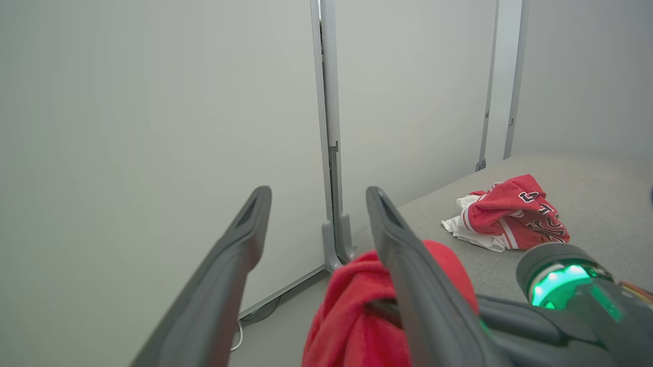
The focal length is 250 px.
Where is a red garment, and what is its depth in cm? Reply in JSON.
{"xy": [352, 316], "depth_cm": 8.8}
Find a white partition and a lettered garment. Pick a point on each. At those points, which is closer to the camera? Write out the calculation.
White partition: pixel (127, 127), depth ≈ 47.0 cm
Lettered garment: pixel (516, 214), depth ≈ 41.4 cm
Comparison: 41.4 < 47.0
Closer: lettered garment
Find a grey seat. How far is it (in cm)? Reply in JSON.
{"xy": [602, 204], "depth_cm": 54.1}
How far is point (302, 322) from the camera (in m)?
0.754
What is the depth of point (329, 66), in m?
0.721
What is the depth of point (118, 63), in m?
0.441
